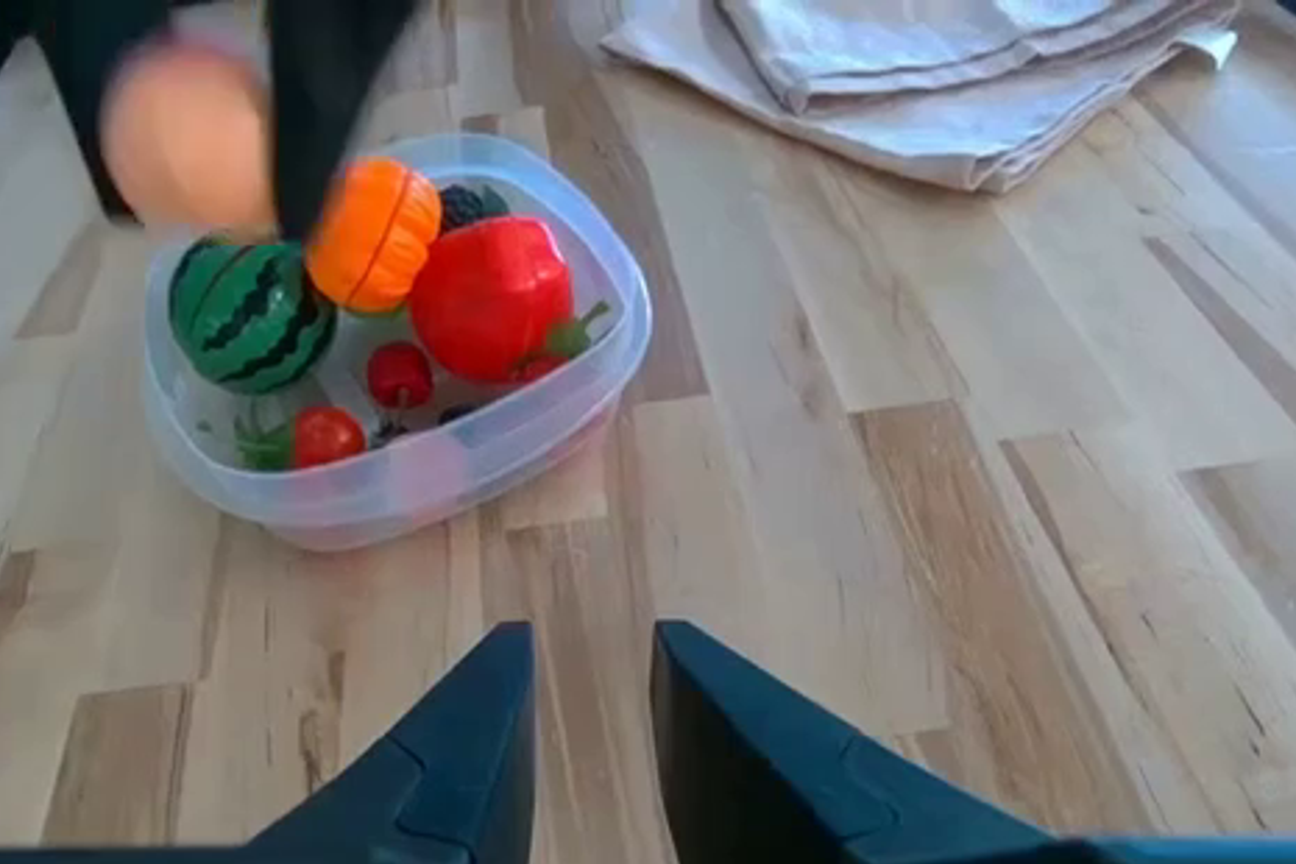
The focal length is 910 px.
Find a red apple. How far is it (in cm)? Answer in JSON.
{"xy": [497, 291], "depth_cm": 29.3}
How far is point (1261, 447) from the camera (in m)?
0.278
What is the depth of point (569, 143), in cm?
44.4
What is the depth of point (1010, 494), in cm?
28.0
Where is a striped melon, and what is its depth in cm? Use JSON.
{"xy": [246, 310], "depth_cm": 30.1}
